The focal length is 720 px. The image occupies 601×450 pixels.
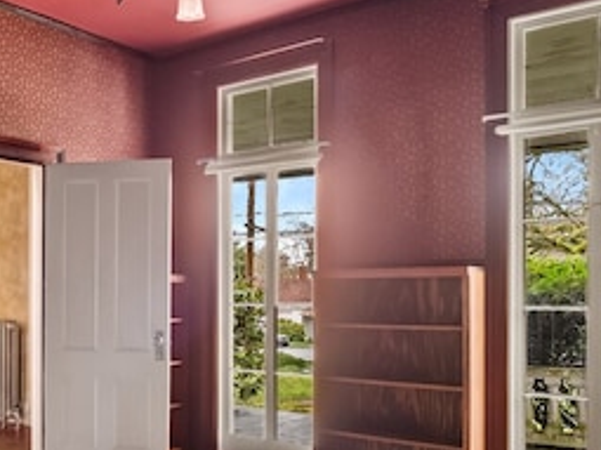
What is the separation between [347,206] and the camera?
5.23 metres

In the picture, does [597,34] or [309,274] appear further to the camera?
[309,274]

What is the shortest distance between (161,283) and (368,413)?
1.68 m

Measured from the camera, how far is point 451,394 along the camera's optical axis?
4.66 m

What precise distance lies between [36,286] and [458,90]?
3.17 meters

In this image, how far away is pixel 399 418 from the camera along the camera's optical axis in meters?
4.85

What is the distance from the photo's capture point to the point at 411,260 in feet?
16.3

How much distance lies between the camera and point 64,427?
15.9ft

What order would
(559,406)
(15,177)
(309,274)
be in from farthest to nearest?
(15,177) → (309,274) → (559,406)

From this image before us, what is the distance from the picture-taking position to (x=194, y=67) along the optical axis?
6.03m

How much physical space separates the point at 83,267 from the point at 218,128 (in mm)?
1669

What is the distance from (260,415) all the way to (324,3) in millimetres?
3105

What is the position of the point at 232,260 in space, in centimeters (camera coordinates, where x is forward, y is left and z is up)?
(579, 58, -30)

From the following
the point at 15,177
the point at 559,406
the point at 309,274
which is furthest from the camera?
the point at 15,177

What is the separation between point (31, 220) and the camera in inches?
199

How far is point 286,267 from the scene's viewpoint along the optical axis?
559cm

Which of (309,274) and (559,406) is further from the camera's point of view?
(309,274)

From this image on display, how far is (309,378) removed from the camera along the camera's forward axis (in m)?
5.41

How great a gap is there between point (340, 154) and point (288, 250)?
84cm

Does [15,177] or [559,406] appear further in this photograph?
[15,177]

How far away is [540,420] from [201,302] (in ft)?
8.61

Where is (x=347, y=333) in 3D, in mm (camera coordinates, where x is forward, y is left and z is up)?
(5055, -301, -766)

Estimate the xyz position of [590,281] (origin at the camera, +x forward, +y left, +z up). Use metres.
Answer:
(4.49, -1.65, -0.35)
